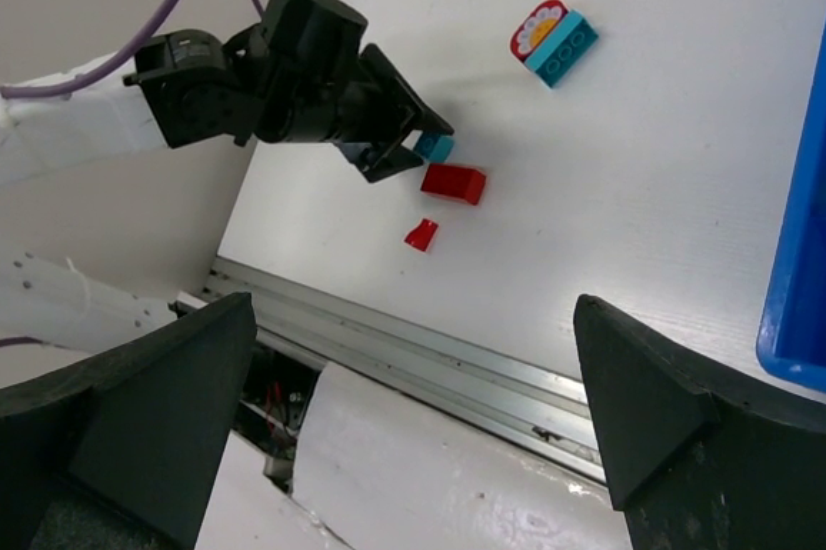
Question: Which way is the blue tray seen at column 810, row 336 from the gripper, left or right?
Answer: Right

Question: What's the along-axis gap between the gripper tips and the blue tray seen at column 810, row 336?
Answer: 7.6 centimetres

